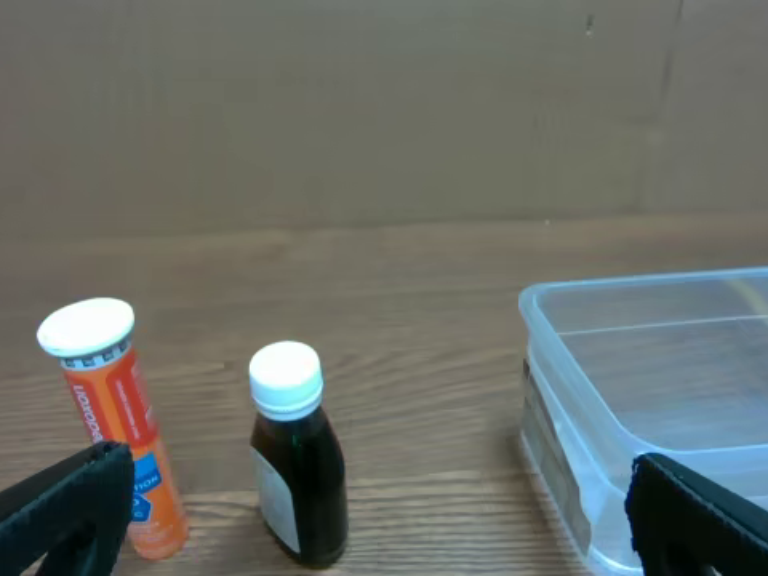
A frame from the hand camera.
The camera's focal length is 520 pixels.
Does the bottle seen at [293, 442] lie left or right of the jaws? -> Easy: left.
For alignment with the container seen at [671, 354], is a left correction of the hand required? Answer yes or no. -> no
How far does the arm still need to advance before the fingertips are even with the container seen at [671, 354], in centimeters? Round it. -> Roughly 21 cm.
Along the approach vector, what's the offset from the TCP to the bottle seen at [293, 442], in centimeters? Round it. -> It's 10 cm.
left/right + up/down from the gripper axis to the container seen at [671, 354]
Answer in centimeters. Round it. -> You'd move 18 cm right and 11 cm down.
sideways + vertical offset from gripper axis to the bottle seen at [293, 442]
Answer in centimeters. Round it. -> The gripper should go 4 cm left and 8 cm down.
